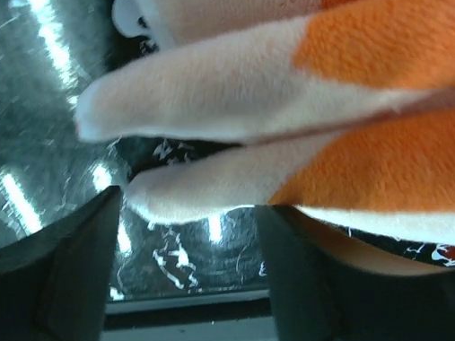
Question: Find: distance between gripper tips and the towel @ column 318, row 48.
Answer: 8.5 centimeters away.

